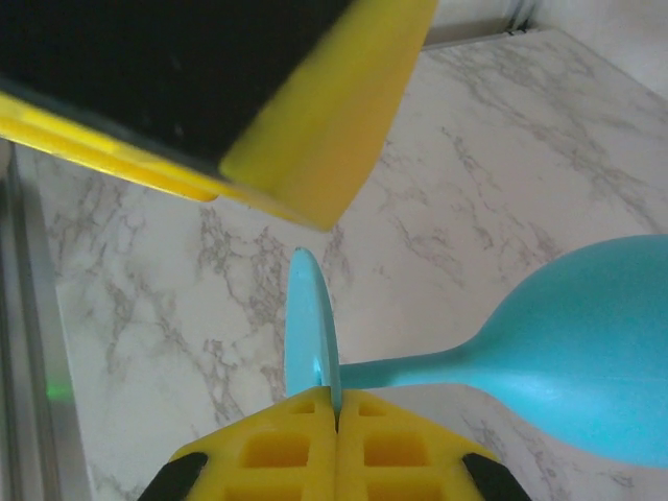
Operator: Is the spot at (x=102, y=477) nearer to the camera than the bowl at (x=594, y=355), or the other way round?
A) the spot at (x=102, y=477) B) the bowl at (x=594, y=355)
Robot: B
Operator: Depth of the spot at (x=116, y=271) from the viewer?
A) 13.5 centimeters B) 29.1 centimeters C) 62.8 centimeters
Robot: B
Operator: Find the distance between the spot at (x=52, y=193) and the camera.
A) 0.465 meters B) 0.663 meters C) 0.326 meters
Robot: C
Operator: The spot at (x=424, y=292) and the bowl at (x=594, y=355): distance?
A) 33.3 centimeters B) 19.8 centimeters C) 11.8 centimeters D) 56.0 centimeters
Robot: B
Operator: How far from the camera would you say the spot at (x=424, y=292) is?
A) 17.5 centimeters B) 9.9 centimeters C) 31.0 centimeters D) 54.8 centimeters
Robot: C
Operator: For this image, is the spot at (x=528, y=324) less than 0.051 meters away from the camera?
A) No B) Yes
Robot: A
